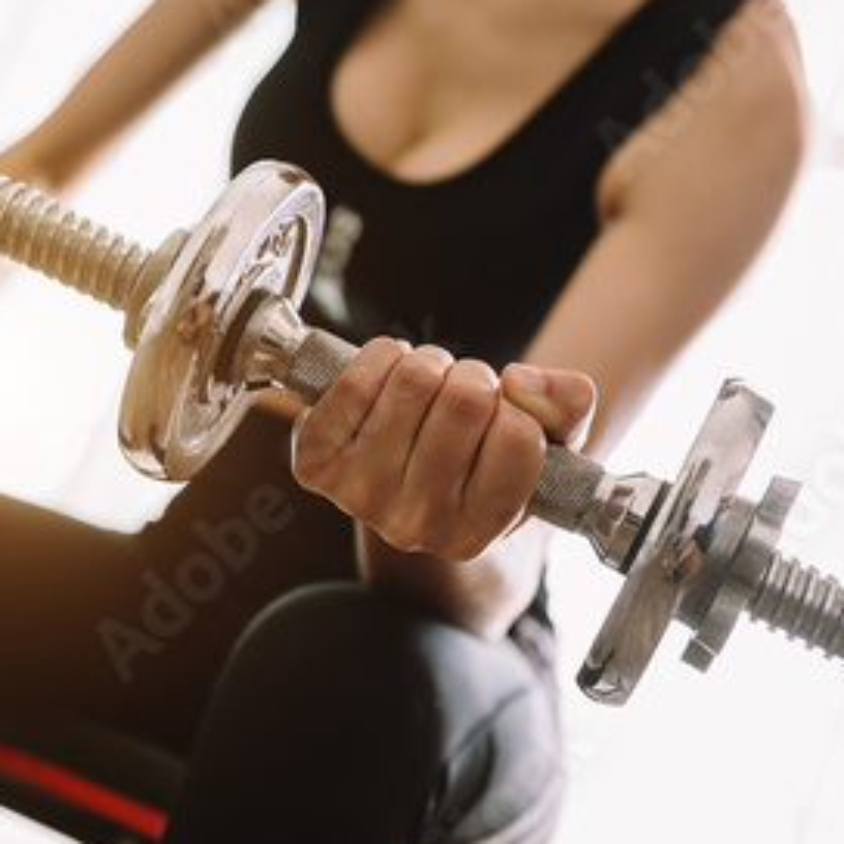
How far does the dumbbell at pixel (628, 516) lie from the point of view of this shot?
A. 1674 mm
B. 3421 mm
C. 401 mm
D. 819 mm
C.
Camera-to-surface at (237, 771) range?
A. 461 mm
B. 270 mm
A.
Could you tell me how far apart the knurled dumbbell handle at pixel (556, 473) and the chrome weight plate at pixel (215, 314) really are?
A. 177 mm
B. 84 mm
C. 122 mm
C.
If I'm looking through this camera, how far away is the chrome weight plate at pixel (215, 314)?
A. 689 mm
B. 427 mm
B.
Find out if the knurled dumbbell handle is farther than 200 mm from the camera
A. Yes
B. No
A.
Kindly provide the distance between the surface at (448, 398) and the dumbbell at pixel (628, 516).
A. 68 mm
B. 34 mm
A.
